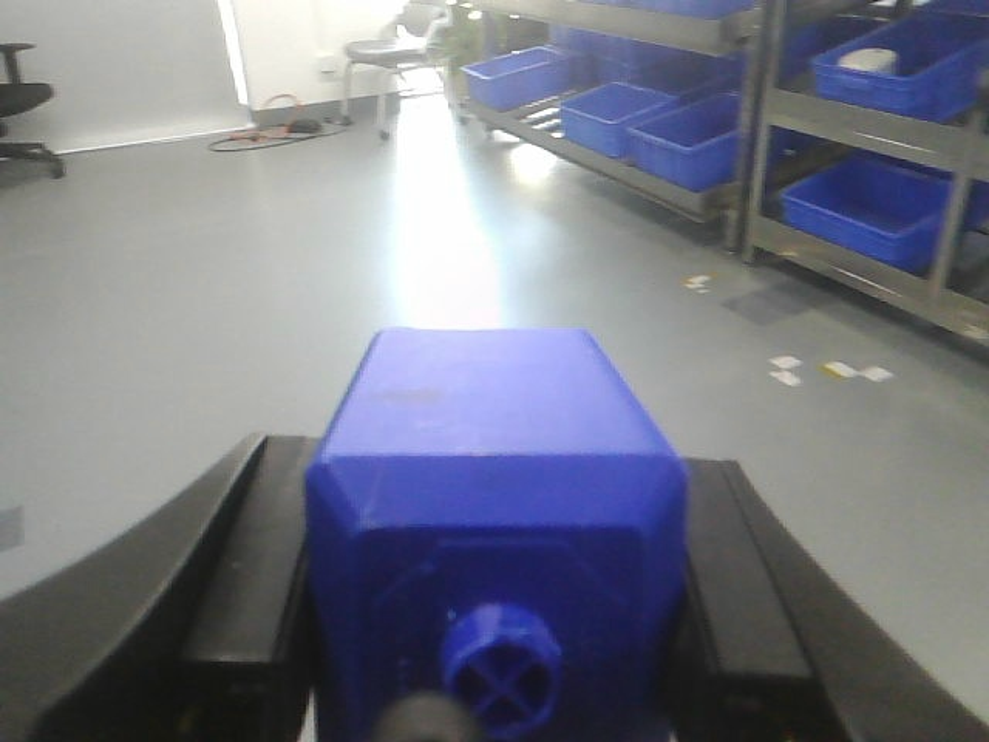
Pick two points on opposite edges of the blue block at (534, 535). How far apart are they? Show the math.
Real size ≈ 4.0 cm
Edges: (309, 535), (683, 535)
Size in pixels = 683 - 309 = 374 px
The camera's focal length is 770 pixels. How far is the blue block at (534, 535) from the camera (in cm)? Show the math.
Depth = focal length · real size / size in pixels = 770 · 4.0 / 374 = 8.2 cm
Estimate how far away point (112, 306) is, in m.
2.407
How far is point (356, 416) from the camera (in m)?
0.093
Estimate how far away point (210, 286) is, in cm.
249.0
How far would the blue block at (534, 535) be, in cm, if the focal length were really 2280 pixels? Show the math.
Depth = focal length · real size / size in pixels = 2280 · 4.0 / 374 = 24.4 cm
